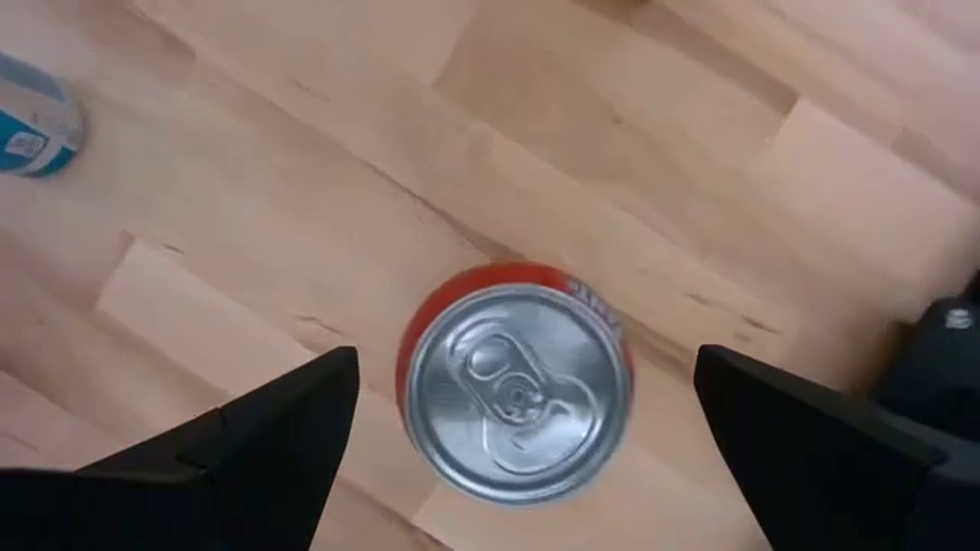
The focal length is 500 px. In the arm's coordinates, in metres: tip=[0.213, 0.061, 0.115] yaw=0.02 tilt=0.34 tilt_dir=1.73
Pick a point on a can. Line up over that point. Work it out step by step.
Can: pixel (42, 123)
Spot straight below the gripper: (522, 310)
Gap right in the image ≈ -0.211 m
Gap up in the image ≈ 0.082 m
Image right, in the arm's axes = (cos(yaw), sin(yaw)) = (cos(0.02), sin(0.02)) = (1.000, 0.020)
Image up, in the arm's axes = (-sin(yaw), cos(yaw)) = (-0.020, 1.000)
Move = gap right × image right + gap up × image up = -0.211 × (1.000, 0.020) + 0.082 × (-0.020, 1.000) = (-0.213, 0.078) m
Goal = tip + move = (0.213, 0.061) + (-0.213, 0.078) = (0.000, 0.139) m
Length of the move = √((-0.213)² + 0.078²) = 0.227 m
Lined up before moving (within 0.02 m)? 0.227 ≥ 0.02, so no
